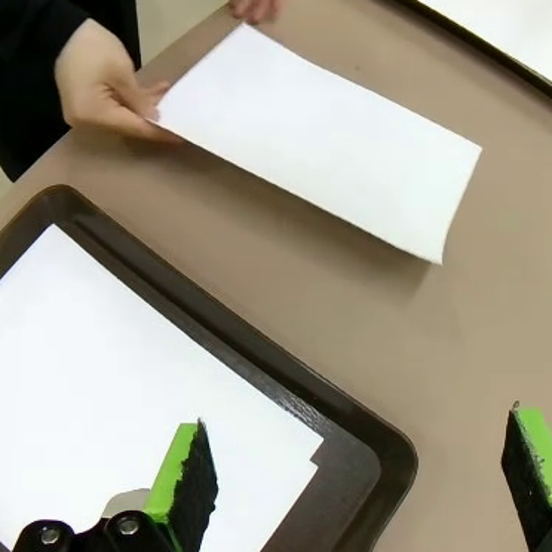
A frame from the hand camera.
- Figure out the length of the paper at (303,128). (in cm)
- 29.9 cm.
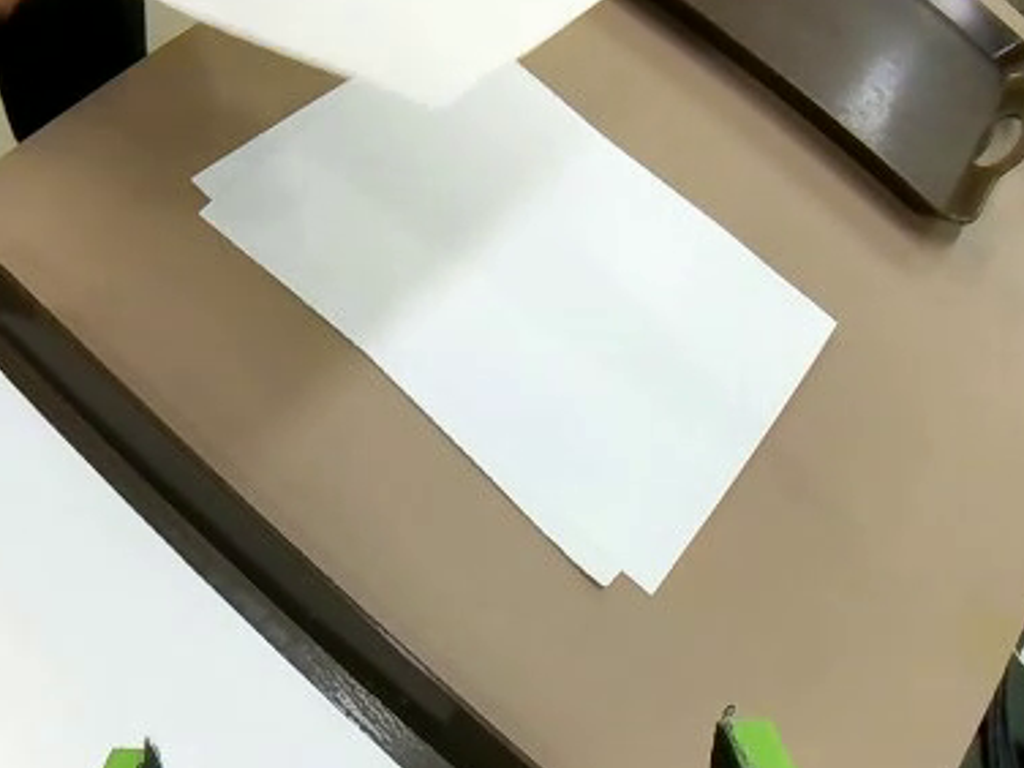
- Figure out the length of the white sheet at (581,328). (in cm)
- 30.6 cm.
